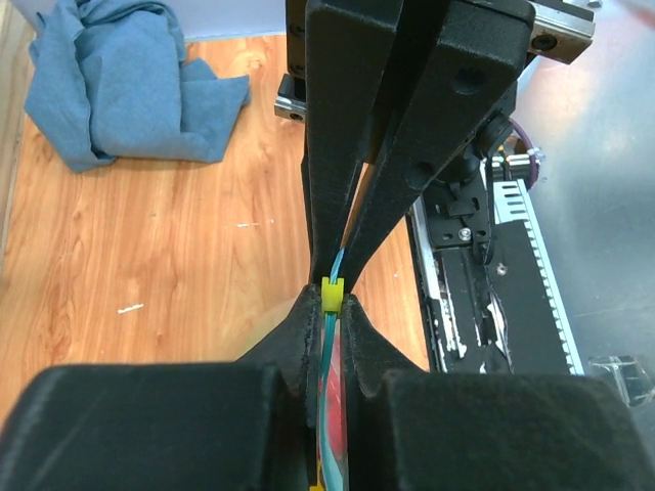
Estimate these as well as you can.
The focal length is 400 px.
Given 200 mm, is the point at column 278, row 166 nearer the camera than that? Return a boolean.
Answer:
False
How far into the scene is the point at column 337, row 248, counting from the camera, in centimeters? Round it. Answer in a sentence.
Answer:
In camera coordinates, the point at column 337, row 248 has a depth of 14 cm.
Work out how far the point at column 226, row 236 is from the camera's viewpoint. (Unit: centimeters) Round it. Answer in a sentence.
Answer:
The point at column 226, row 236 has a depth from the camera of 43 cm.
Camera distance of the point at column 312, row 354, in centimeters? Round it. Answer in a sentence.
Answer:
The point at column 312, row 354 has a depth from the camera of 9 cm.
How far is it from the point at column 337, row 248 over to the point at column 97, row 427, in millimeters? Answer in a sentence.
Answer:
From the point at column 337, row 248 to the point at column 97, row 427 it is 113 mm.
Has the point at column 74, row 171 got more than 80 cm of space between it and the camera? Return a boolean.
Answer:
False
